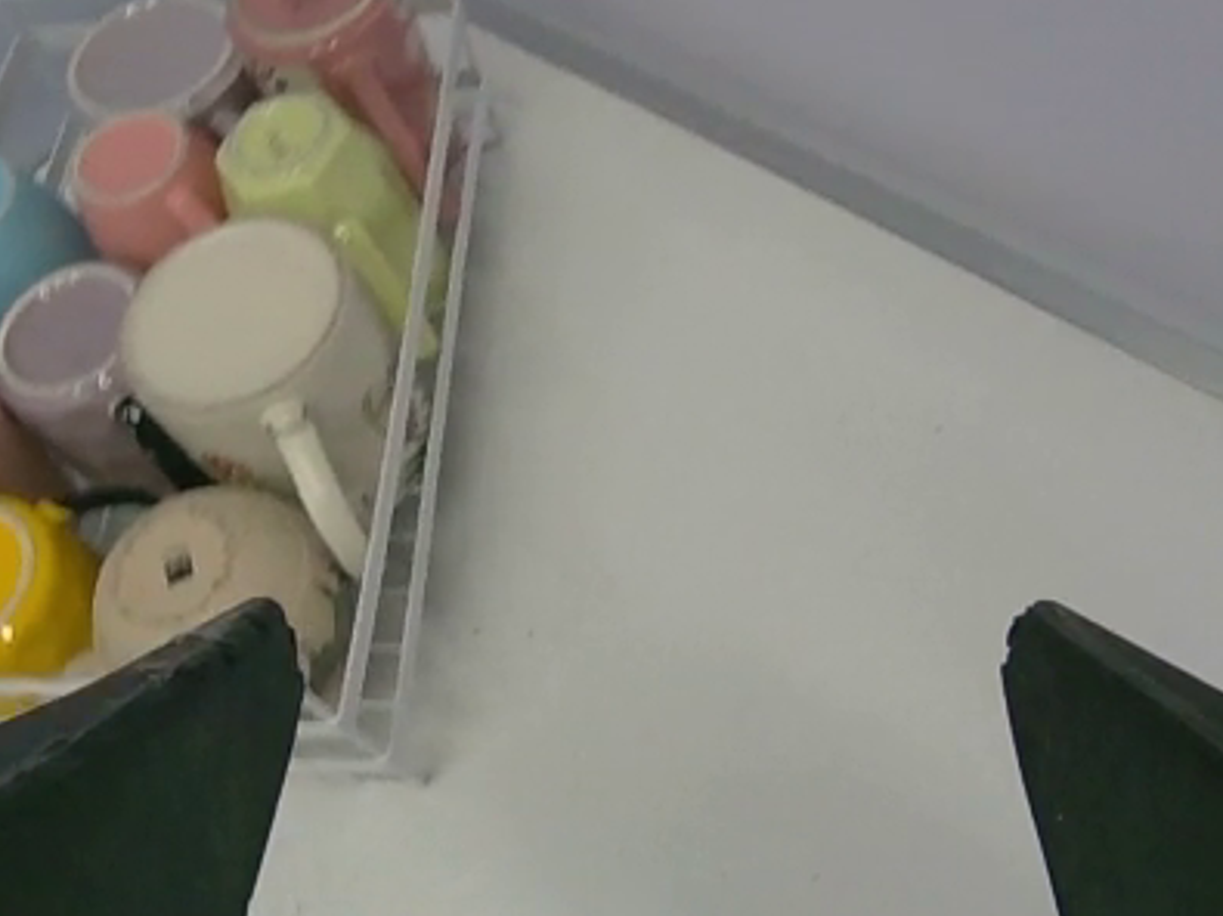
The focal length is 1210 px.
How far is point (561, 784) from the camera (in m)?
0.54
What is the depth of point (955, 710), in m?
0.53
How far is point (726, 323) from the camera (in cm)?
64.5
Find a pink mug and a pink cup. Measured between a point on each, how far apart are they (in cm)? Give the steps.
Pink mug: pixel (320, 7), depth ≈ 57.1 cm
Pink cup: pixel (147, 165), depth ≈ 55.2 cm
Difference in the image plane ≈ 10.9 cm
Depth difference = 57.1 − 55.2 = 1.9 cm
Total distance = √(difference in the image plane² + depth difference²) = √(10.9² + 1.9²) = 11.1 cm
